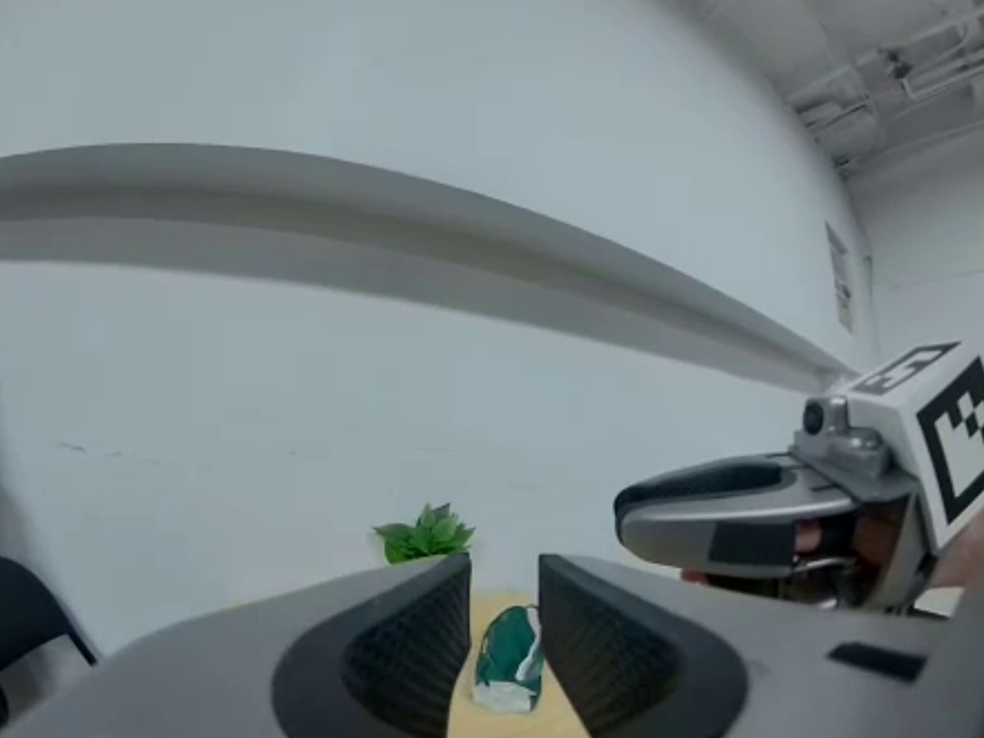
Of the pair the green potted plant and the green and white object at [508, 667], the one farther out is the green potted plant.
